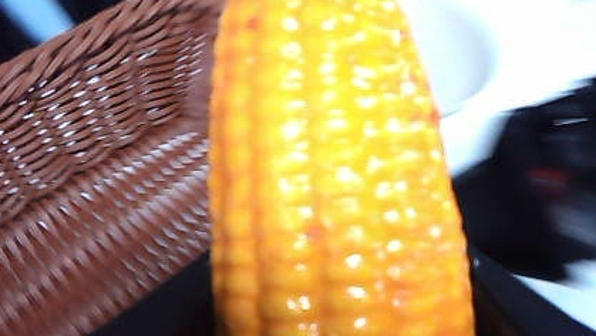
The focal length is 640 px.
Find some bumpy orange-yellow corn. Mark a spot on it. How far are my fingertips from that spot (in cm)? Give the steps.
Where the fingertips would meet: pixel (341, 263), depth ~ 13.3 cm
Bumpy orange-yellow corn: pixel (346, 311), depth ~ 9.3 cm
Forward = object depth - fingertip depth = 9.3 - 13.3 = -4.0 cm
Right of the fingertips ~ 0.1 cm
Down from the fingertips ~ -0.1 cm
Straight-line distance = sqrt(forward**2 + right**2 + down**2) = sqrt((-4.0)**2 + 0.1**2 + (-0.1)**2) = 4.0 cm
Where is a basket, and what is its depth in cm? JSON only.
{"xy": [41, 195], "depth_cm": 36.6}
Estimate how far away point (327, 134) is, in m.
0.096
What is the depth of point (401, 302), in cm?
9.5
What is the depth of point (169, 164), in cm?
40.9
